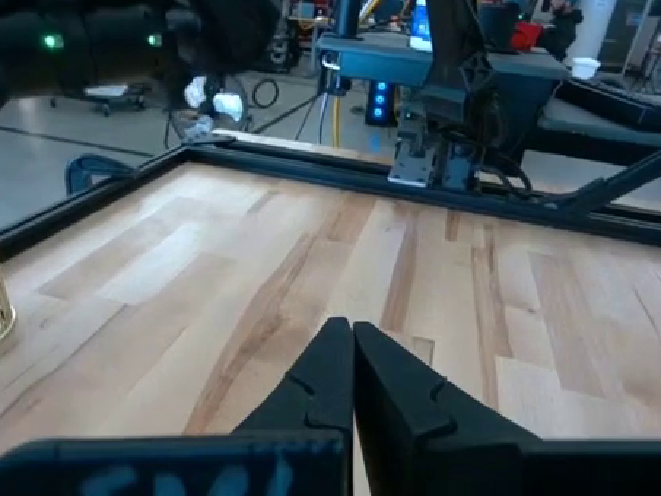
more distant: the spot at (48, 120) or the spot at (524, 215): The spot at (48, 120).
depth separation the spot at (9, 184) to the spot at (111, 117): 50.4 inches.
shallower of the spot at (221, 196) and the spot at (375, 493): The spot at (375, 493).
the spot at (279, 199) camera depth: 22.2 inches.
3D distance between the spot at (48, 120) and the spot at (279, 199): 144.5 inches.
